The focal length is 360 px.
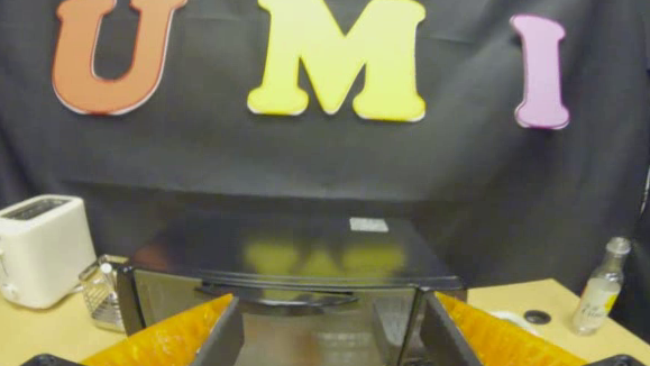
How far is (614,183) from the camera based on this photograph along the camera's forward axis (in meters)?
0.735

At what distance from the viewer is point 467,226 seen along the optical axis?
0.741 metres

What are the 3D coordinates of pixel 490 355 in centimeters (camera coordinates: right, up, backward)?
(5.1, -6.3, -9.2)

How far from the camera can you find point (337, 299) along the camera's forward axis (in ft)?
1.018

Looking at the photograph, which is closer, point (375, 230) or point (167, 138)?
point (375, 230)

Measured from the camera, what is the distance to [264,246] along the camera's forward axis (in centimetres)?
39.8

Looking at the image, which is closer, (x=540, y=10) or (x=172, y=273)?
(x=172, y=273)

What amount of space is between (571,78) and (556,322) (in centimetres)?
64.1

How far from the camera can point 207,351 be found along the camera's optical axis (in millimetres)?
99

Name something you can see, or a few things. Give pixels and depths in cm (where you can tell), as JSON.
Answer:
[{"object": "dark round cap", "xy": [538, 317], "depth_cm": 52.8}, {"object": "white pop-up toaster", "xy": [37, 249], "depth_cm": 42.2}, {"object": "small clear bottle", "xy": [600, 287]}, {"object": "black toaster oven", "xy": [290, 302], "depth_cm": 30.6}]

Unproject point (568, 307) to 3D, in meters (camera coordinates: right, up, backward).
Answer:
(0.468, -0.289, -0.544)

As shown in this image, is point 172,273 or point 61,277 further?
point 61,277

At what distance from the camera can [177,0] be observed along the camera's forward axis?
608 millimetres

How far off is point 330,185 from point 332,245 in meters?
0.303

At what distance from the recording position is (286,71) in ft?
2.190

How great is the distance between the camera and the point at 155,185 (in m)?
0.664

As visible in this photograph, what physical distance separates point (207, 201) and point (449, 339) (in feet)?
2.063

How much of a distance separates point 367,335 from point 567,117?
73.2cm
